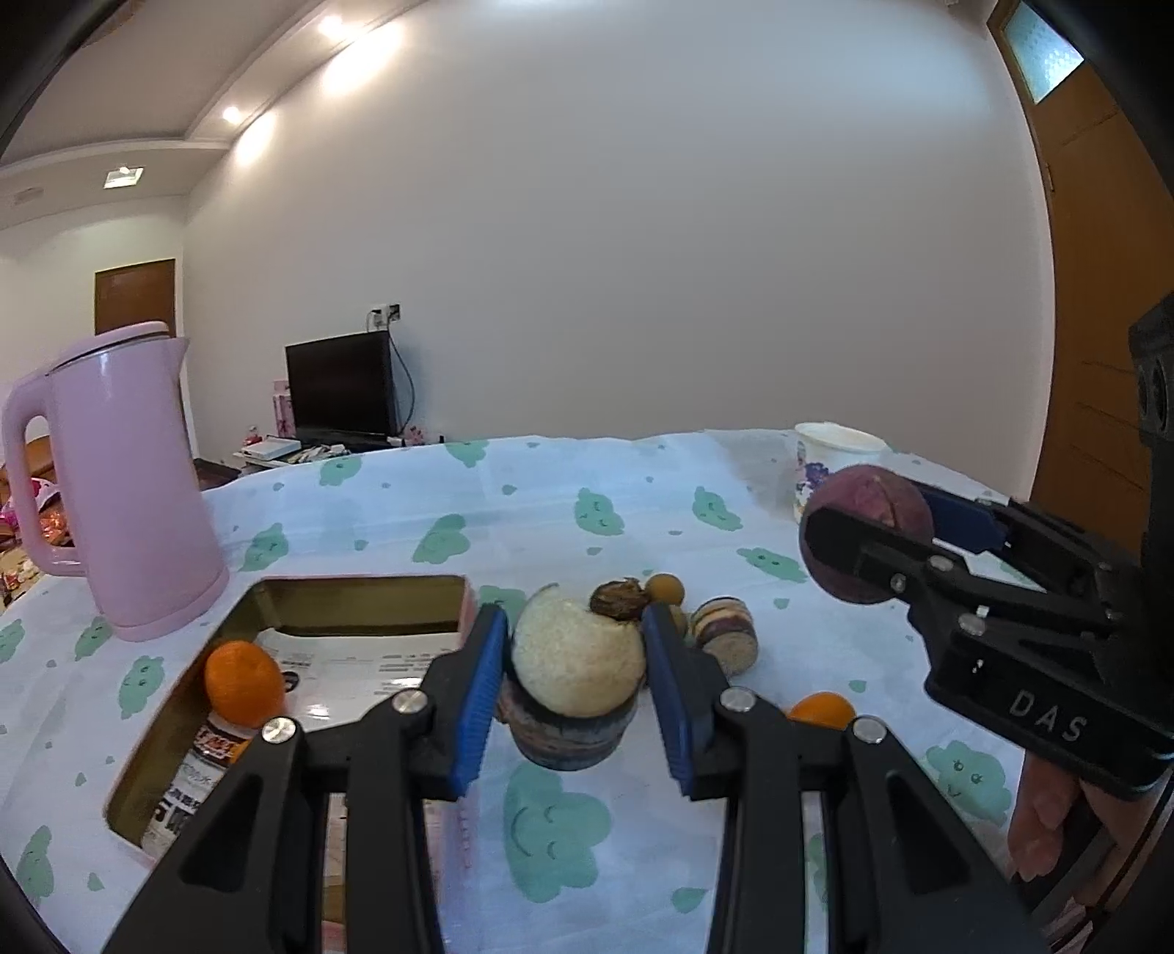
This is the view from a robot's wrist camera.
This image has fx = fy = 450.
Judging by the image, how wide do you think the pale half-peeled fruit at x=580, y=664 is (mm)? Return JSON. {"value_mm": 34}
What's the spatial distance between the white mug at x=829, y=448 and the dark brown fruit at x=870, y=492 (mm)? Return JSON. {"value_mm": 281}
